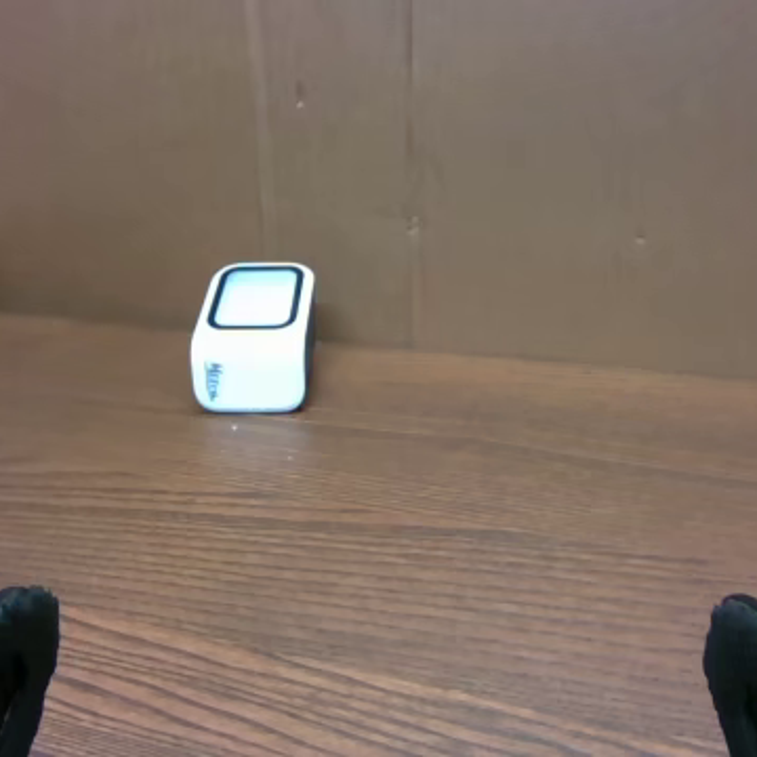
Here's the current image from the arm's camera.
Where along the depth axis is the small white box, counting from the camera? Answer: 20.8 in
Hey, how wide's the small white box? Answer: 3.7 in
